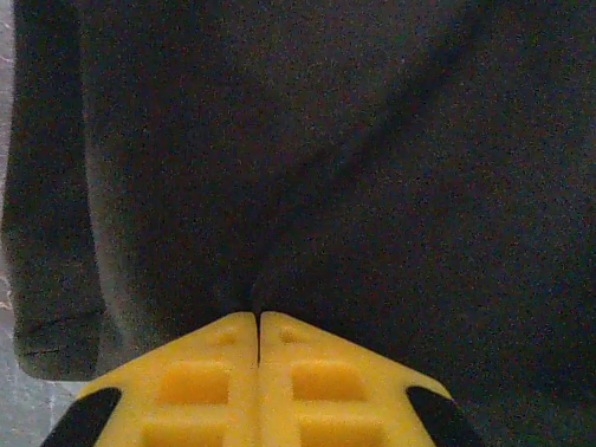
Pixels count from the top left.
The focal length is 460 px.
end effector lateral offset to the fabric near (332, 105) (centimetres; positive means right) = 2
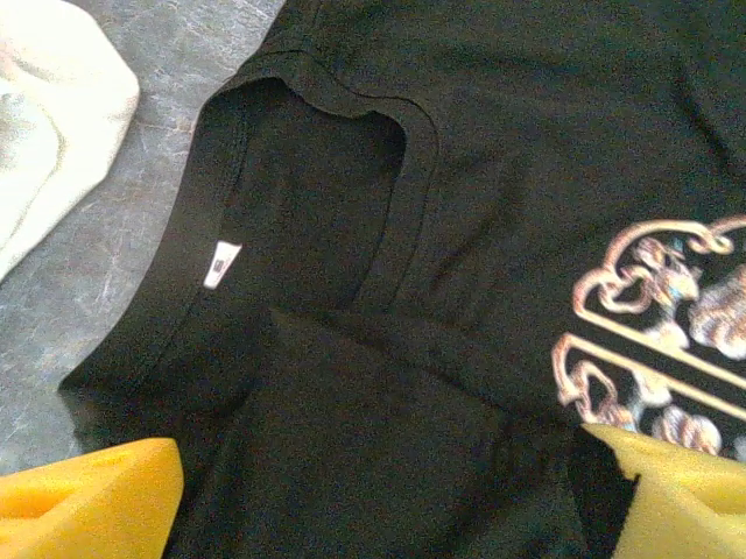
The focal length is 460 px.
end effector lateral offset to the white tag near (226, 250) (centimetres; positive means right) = -6
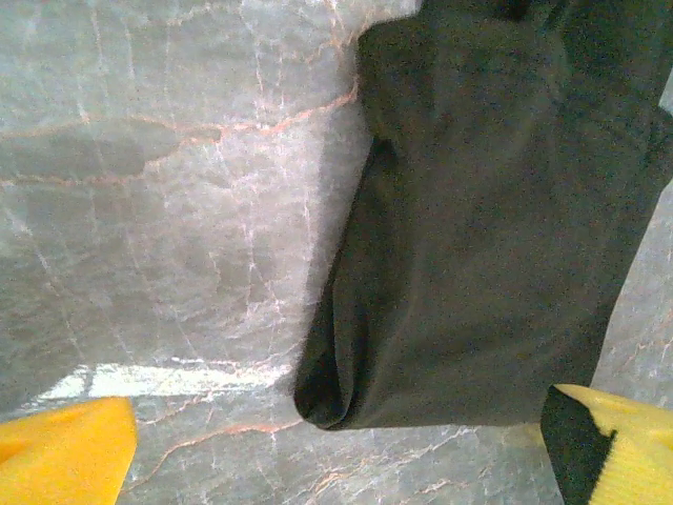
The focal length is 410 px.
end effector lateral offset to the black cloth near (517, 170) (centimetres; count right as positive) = 8
